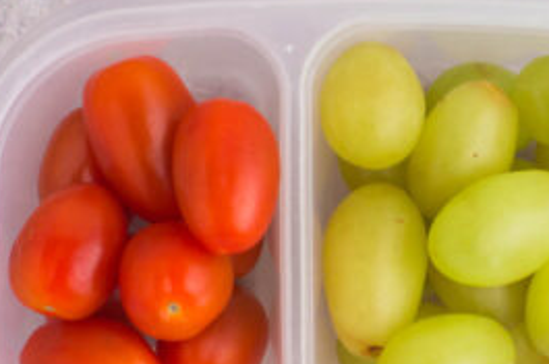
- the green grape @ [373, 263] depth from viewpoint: 421 mm
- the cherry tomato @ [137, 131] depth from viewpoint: 426 mm
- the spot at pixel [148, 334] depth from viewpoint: 429 mm
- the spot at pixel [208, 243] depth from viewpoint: 421 mm
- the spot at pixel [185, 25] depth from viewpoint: 447 mm
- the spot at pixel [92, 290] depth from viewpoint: 426 mm
